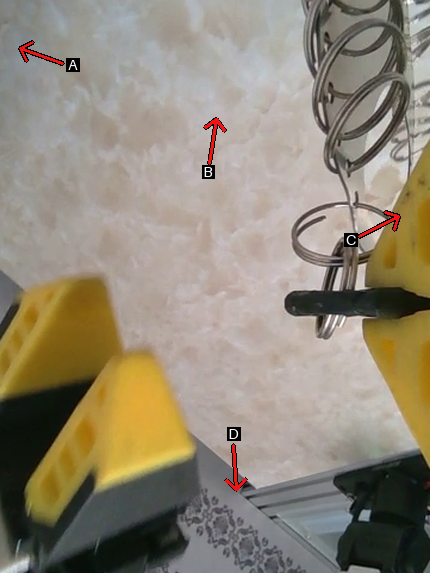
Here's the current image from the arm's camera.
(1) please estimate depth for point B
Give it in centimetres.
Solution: 41.6 centimeters
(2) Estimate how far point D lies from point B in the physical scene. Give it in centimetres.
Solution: 64.3 centimeters
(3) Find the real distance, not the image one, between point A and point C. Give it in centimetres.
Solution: 49.5 centimeters
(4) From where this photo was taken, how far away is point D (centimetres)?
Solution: 81.2 centimeters
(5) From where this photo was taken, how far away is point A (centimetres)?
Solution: 46.3 centimeters
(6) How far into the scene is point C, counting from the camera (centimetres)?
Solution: 7.7 centimeters
